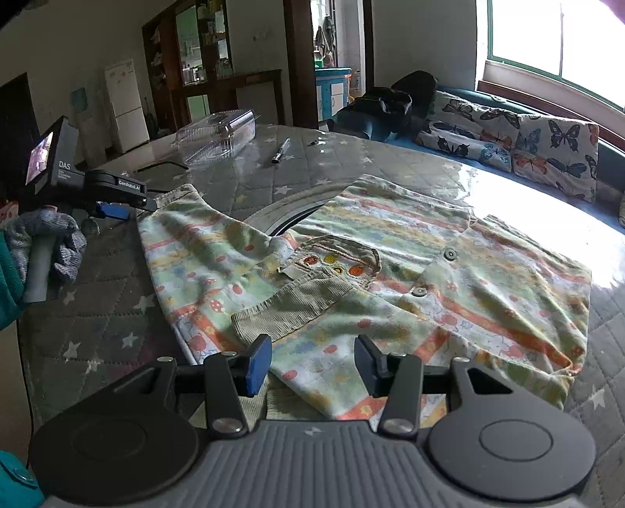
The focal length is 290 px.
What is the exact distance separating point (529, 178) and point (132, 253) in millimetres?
1741

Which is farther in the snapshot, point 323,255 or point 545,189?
point 545,189

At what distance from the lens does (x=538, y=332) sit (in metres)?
0.178

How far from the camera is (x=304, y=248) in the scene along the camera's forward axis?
28.8cm

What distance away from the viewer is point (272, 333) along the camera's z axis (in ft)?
0.661

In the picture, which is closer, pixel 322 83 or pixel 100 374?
pixel 100 374

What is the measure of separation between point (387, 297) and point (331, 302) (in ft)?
0.152

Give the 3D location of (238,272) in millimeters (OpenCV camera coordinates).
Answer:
(-67, 2, 259)

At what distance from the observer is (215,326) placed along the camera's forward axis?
207 millimetres

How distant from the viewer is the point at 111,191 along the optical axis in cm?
25.5

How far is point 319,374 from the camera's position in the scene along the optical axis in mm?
171

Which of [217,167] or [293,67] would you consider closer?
[217,167]

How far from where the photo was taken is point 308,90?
2.349 meters

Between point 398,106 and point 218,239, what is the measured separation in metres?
1.381

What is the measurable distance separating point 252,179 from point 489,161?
1432mm

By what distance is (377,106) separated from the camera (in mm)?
1279

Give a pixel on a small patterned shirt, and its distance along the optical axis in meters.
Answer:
(351, 273), 0.258 meters

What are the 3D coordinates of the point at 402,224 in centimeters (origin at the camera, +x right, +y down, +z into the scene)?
(10.4, -5.3, 31.9)

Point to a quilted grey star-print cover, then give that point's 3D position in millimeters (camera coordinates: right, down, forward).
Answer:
[109, 312], at (-200, 41, 234)
